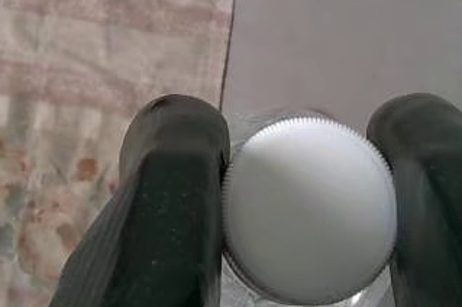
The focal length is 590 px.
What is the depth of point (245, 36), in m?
0.66
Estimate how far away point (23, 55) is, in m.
0.66
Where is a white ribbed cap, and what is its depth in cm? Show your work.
Position in the image: (309, 191)
Endpoints: (307, 117), (313, 304)
Size in pixels = sqrt((313 - 307)**2 + (304 - 117)**2) = 187 px
Physical size ~ 2.6 cm
Depth = focal length * physical size / size in pixels = 590 * 2.6 / 187 = 8.2 cm
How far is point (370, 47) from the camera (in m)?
0.65
